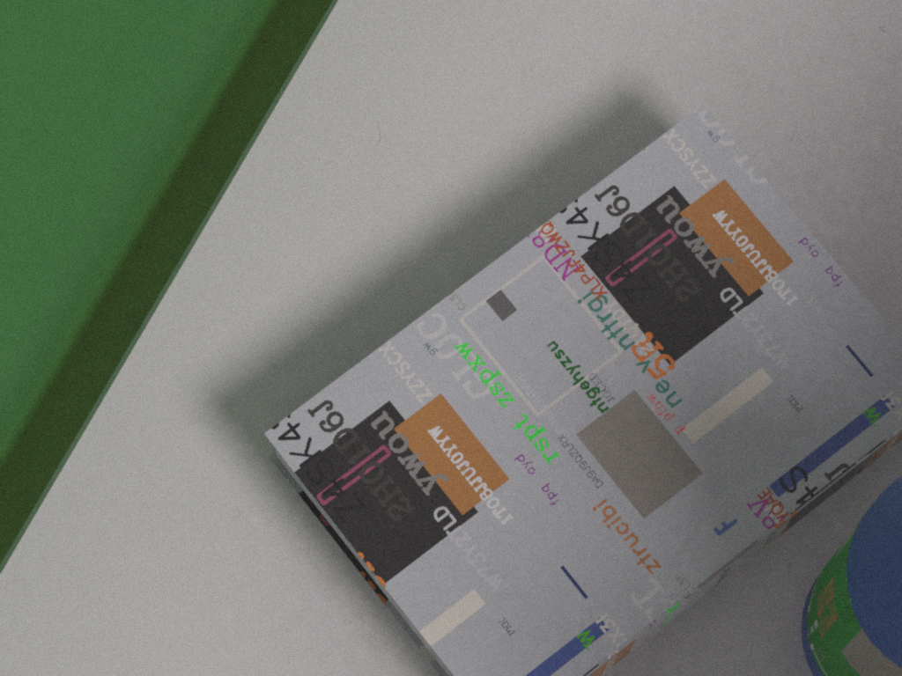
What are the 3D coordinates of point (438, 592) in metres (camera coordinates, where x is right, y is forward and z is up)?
(-0.004, 0.901, -0.076)

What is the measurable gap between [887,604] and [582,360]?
149 millimetres

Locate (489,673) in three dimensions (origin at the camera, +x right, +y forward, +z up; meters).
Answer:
(0.011, 0.895, -0.100)

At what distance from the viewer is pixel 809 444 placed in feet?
2.999

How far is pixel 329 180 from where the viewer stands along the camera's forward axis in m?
0.969

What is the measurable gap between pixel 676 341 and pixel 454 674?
123 millimetres

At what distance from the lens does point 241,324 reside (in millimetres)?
956

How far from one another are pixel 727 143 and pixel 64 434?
25.9cm

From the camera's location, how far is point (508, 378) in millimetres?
918

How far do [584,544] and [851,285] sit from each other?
11.6cm

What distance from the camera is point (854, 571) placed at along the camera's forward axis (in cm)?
82.2

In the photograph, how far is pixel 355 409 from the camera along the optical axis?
0.915 metres

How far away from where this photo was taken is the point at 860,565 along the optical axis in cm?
81.8

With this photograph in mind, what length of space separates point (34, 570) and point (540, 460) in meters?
0.162

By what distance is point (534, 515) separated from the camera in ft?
2.977

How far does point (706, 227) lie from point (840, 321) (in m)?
0.051

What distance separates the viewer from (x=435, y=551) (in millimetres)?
904

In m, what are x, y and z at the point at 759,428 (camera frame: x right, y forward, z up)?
(0.094, 0.915, -0.027)
